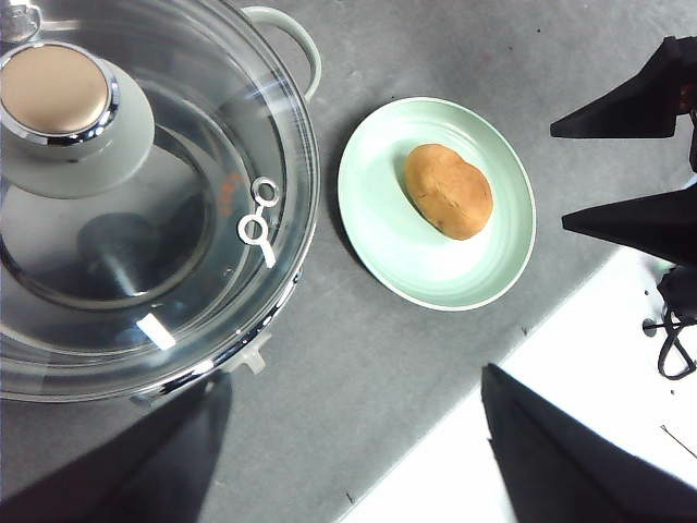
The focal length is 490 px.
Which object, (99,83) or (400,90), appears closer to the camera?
(99,83)

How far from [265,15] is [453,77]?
25.8 centimetres

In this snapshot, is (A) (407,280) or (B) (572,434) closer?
(B) (572,434)

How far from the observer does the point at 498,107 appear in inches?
20.89

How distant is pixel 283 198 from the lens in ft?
0.959

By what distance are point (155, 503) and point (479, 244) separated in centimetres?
42.6

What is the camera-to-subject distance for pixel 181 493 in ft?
0.315

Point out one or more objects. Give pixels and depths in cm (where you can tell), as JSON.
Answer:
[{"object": "plate", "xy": [376, 234], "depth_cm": 44.6}, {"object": "cable", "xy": [671, 339]}, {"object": "potato", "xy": [449, 191], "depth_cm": 43.7}]

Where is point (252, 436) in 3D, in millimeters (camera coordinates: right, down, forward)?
(-83, 133, 375)

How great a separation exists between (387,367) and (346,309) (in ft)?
0.198

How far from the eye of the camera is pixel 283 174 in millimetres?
298

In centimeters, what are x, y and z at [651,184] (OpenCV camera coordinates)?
(33.7, -8.9, 58.0)

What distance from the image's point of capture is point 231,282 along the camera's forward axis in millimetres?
339

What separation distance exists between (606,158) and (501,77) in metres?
0.152

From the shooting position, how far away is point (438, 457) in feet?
1.377

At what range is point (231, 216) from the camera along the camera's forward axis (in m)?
0.357

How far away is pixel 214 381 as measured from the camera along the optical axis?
4.45 inches

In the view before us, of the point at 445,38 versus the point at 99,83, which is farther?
the point at 445,38
